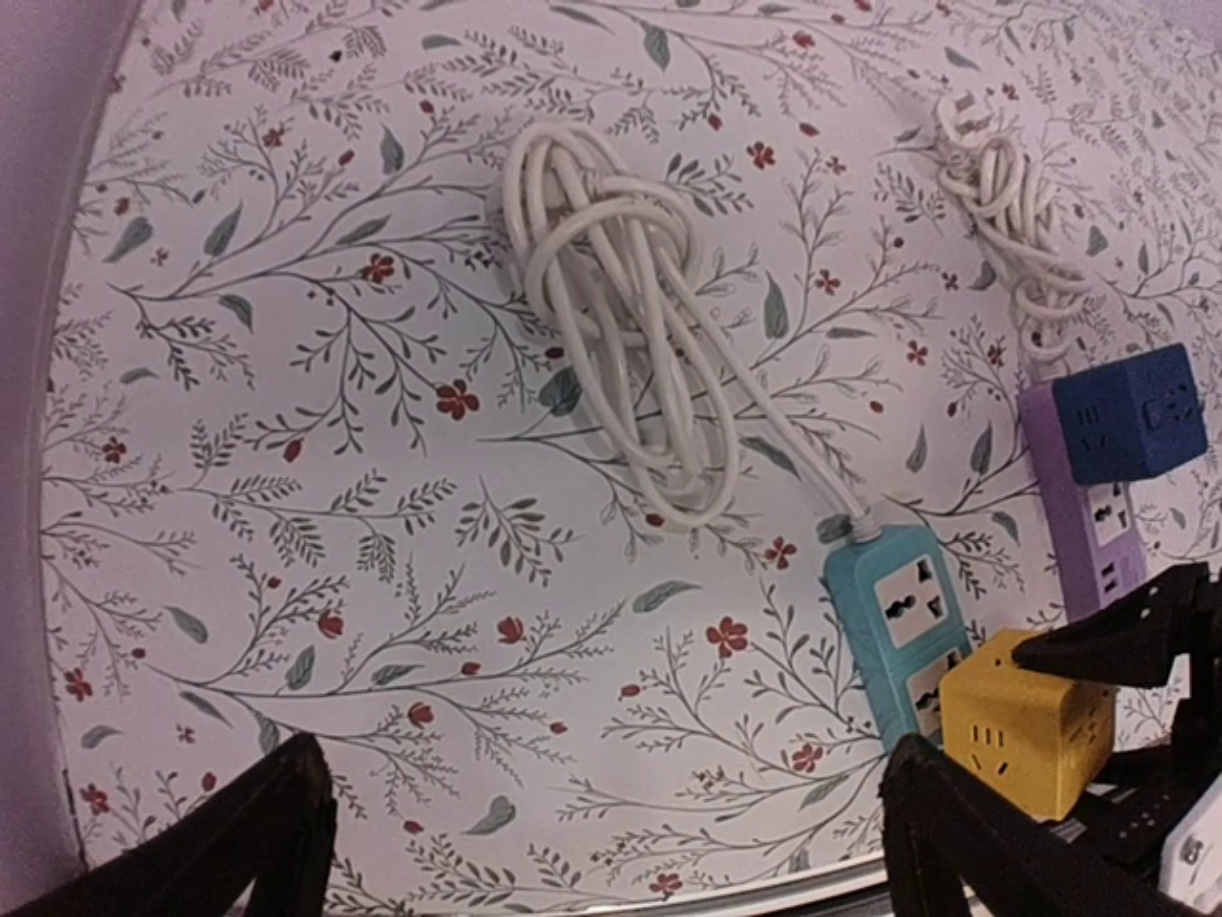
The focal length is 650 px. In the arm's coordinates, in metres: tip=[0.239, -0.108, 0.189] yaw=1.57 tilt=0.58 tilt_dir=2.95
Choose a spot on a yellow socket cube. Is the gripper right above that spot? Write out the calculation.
Yellow socket cube: at (1033, 734)
Going straight down, the gripper lands at: (551, 626)
Error right in the image ≈ 0.173 m
Error up in the image ≈ -0.039 m
Image right, in the arm's axes = (cos(yaw), sin(yaw)) = (cos(1.57), sin(1.57)) = (0.001, 1.000)
Image up, in the arm's axes = (-sin(yaw), cos(yaw)) = (-1.000, 0.001)
Move = error right × image right + error up × image up = 0.173 × (0.001, 1.000) + (-0.039) × (-1.000, 0.001) = (0.039, 0.173) m
Target = tip + move = (0.239, -0.108) + (0.039, 0.173) = (0.278, 0.065) m
Distance to move = √(0.039² + 0.173²) = 0.177 m
Lined up (within 0.02 m)? 0.177 ≥ 0.02, so no
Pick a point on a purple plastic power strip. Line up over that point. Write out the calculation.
Purple plastic power strip: at (1096, 543)
Going straight down, the gripper lands at: (551, 626)
Error right in the image ≈ 0.294 m
Error up in the image ≈ 0.028 m
Image right, in the arm's axes = (cos(yaw), sin(yaw)) = (cos(1.57), sin(1.57)) = (0.001, 1.000)
Image up, in the arm's axes = (-sin(yaw), cos(yaw)) = (-1.000, 0.001)
Move = error right × image right + error up × image up = 0.294 × (0.001, 1.000) + 0.028 × (-1.000, 0.001) = (-0.028, 0.294) m
Target = tip + move = (0.239, -0.108) + (-0.028, 0.294) = (0.211, 0.186) m
Distance to move = √((-0.028)² + 0.294²) = 0.295 m
Already lined up (within 0.02 m)? 0.295 ≥ 0.02, so no
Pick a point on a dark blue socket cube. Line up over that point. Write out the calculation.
Dark blue socket cube: at (1131, 411)
Going straight down, the gripper lands at: (551, 626)
Error right in the image ≈ 0.262 m
Error up in the image ≈ 0.091 m
Image right, in the arm's axes = (cos(yaw), sin(yaw)) = (cos(1.57), sin(1.57)) = (0.001, 1.000)
Image up, in the arm's axes = (-sin(yaw), cos(yaw)) = (-1.000, 0.001)
Move = error right × image right + error up × image up = 0.262 × (0.001, 1.000) + 0.091 × (-1.000, 0.001) = (-0.091, 0.262) m
Target = tip + move = (0.239, -0.108) + (-0.091, 0.262) = (0.148, 0.154) m
Distance to move = √((-0.091)² + 0.262²) = 0.277 m
Already lined up (within 0.02 m)? 0.277 ≥ 0.02, so no
